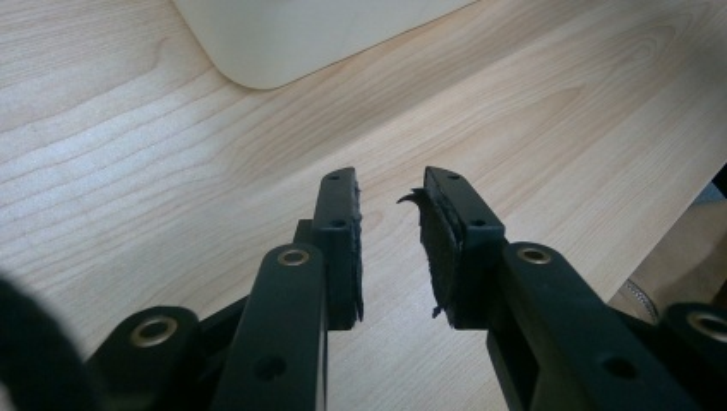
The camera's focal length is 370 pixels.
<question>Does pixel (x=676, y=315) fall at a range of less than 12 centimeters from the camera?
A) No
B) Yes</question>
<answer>B</answer>
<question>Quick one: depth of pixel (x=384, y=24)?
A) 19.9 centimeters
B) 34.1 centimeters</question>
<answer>A</answer>
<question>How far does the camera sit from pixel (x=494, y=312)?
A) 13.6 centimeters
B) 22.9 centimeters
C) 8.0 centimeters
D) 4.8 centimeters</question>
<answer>C</answer>
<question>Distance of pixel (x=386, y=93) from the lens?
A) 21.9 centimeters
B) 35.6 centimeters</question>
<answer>A</answer>
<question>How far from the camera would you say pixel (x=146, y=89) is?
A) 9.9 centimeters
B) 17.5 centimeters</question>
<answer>B</answer>
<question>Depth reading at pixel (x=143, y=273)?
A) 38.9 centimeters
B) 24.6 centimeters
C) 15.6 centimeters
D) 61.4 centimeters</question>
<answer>C</answer>
